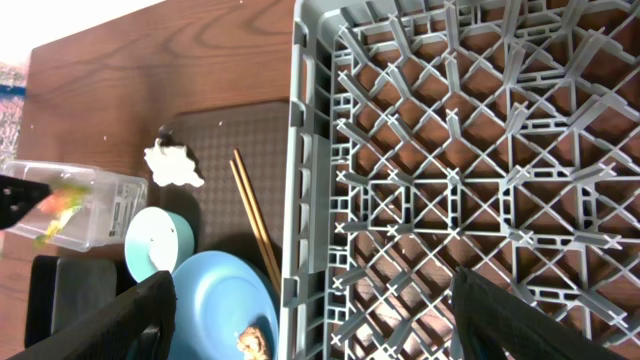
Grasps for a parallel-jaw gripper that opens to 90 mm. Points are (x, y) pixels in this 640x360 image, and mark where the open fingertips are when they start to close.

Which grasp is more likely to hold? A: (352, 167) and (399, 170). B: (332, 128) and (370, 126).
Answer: B

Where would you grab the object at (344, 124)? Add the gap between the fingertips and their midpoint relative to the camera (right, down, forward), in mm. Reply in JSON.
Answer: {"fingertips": [[329, 130], [372, 132]], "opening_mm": 53, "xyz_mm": [38, -53, 371]}

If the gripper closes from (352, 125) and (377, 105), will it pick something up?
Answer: No

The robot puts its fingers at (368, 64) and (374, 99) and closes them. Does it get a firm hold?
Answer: No

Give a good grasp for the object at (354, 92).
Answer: [[342, 98], [365, 76]]

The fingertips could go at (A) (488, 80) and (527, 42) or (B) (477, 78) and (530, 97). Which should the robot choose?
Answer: A

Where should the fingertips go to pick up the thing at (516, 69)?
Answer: [[486, 58], [543, 71]]

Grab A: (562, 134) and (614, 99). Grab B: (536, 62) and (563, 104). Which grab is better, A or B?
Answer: A

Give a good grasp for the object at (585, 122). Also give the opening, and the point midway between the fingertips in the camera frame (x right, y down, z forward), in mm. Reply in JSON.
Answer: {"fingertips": [[572, 91], [602, 137]], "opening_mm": 48, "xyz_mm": [238, -56, 283]}

